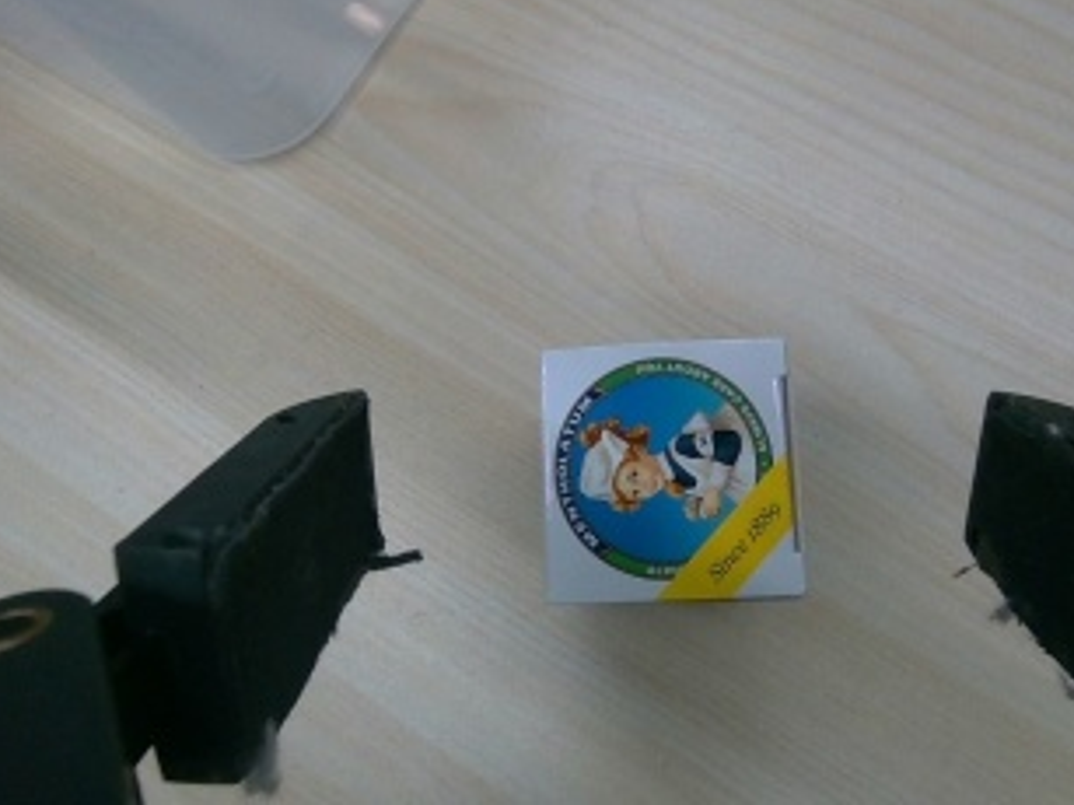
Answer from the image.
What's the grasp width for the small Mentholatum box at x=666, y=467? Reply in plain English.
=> Edge to edge, the small Mentholatum box at x=666, y=467 spans 1.6 in.
